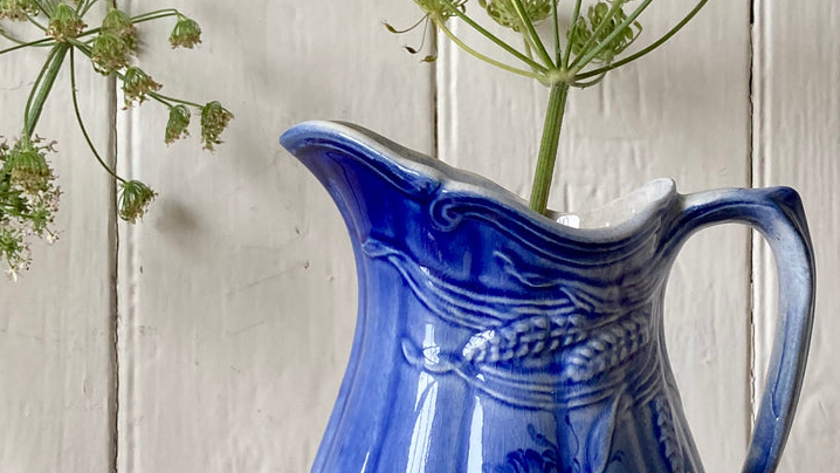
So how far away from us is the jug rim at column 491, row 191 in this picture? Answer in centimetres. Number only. 47.8
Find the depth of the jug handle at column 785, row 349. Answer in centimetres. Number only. 53.4
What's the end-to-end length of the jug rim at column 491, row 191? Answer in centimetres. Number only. 10.1
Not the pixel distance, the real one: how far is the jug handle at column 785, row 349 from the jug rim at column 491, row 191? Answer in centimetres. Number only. 11.3
